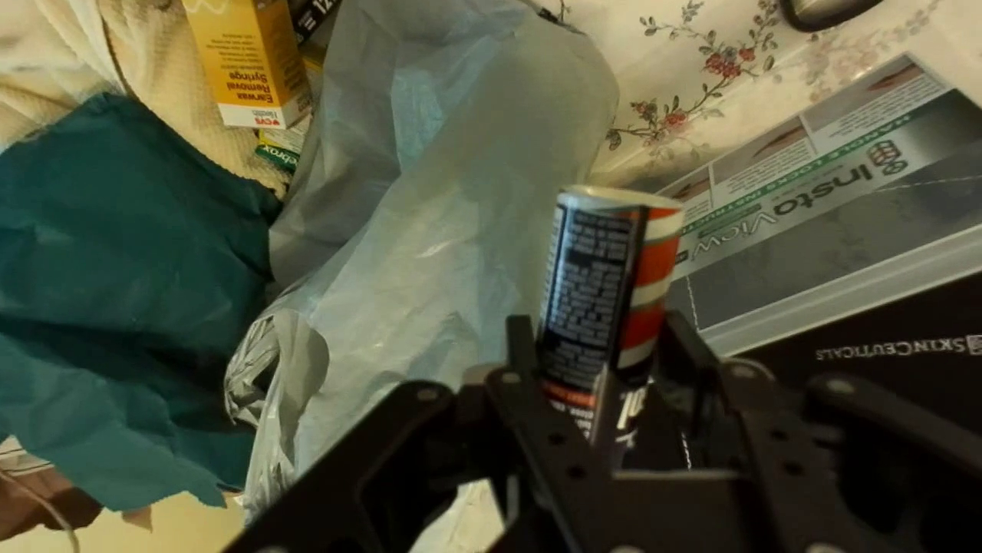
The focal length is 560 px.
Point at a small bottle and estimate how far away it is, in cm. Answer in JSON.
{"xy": [591, 269], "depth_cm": 14.2}
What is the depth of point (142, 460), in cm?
37.2
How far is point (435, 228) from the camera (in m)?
0.287
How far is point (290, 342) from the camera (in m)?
0.303
